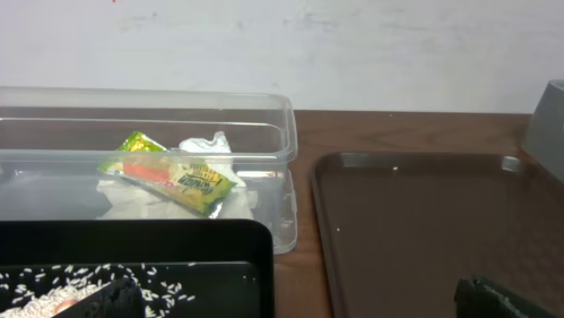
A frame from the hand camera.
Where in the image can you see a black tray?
(216, 245)
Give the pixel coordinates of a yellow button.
No yellow button in view, so I can't say.
